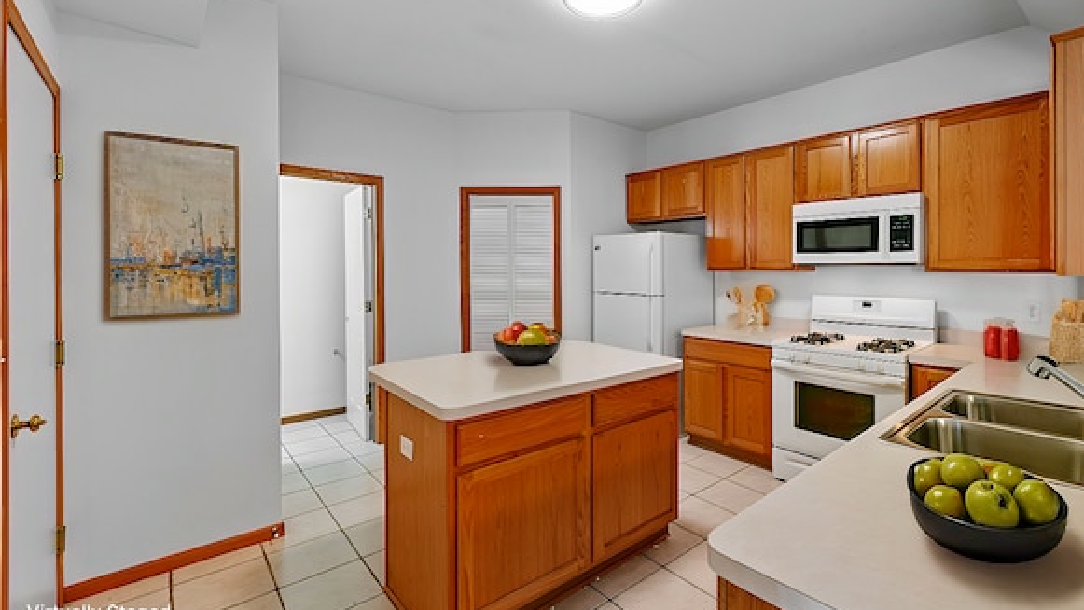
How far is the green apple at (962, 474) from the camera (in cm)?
97.8
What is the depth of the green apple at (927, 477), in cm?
101.2
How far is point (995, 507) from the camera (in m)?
0.88
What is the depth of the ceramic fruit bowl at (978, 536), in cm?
86.8
